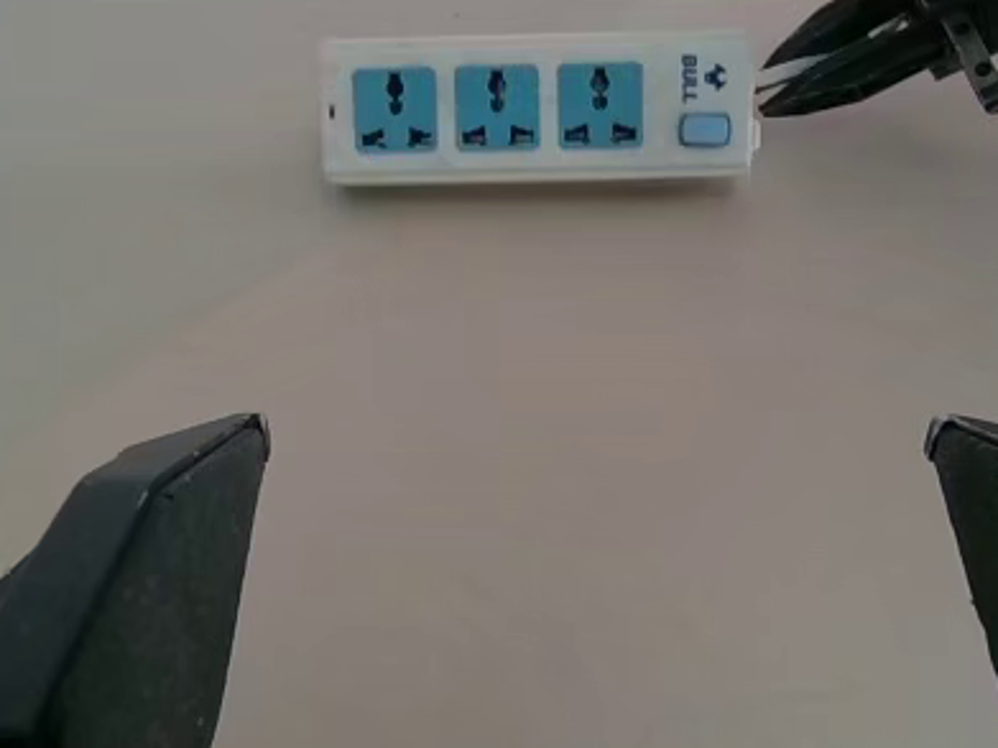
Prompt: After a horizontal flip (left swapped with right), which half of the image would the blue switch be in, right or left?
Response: left

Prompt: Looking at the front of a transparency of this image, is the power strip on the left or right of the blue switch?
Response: left

